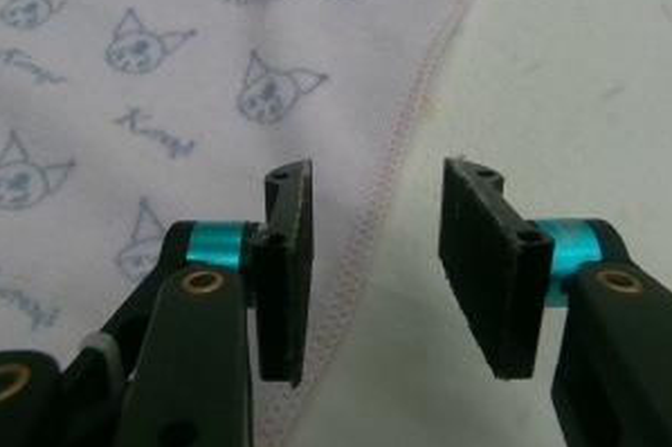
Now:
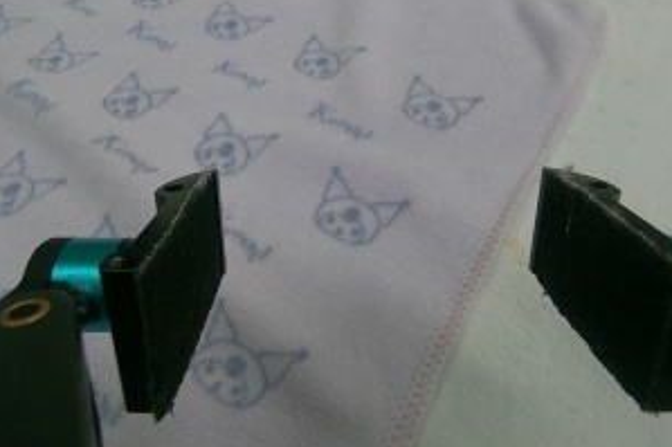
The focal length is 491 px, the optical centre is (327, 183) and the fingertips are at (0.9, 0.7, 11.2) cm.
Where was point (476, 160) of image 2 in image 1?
[390, 24]
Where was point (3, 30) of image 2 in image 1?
out of view
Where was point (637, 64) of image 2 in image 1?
out of view
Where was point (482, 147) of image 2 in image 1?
[395, 10]
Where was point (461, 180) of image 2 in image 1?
[376, 46]
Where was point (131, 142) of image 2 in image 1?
[34, 54]
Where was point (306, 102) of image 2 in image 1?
out of view
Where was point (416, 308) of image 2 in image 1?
[339, 196]
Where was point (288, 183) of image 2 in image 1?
[207, 73]
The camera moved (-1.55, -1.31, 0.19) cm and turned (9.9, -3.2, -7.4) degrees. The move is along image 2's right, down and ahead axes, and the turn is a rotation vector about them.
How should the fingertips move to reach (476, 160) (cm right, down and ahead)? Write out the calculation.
Same point in image 1: (390, 24)
Lens distortion: small
Without the rotation = (390, 24) rotated by (-9.9, 3.2, 7.4) degrees = (429, 123)
Shift in x = 429 - 476 = -47 px
Pixels from centre = 429 - 327 = 102 px
Depth = (focal length × move right - pixels from centre × move ahead) / shift = (491 × (-1.55) - 102 × 0.19) / (-47) = (-761.05 - 19.38) / (-47) = -780.43 / (-47) = 16.6 cm
Right of the camera = (x - centre x) × depth / focal length = (476 - 327) × 16.6 / 491 = 5.0 cm
Down from the camera = (y - centre y) × depth / focal length = (160 - 183) × 16.6 / 491 = -0.8 cm
From the fingertips = (right, down, depth) - fingertips = (5.0, -0.8, 16.6) - (0.9, 0.7, 11.2) = (4.1, -1.5, 5.4) cm
Would closing now pinch that exact spot? no
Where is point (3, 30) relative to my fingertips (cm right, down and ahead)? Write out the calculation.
Same point in image 1: out of view, so can't triangulate
Depth by eye ≈ 24.0 cm
Right of the camera ≈ -16.0 cm
Down from the camera ≈ -7.6 cm
From the fingertips = (right, down, depth) - fingertips = (-16.0, -7.6, 24.0) - (0.9, 0.7, 11.2) = (-16.9, -8.3, 12.8) cm
Would closing now pinch that exact spot? no
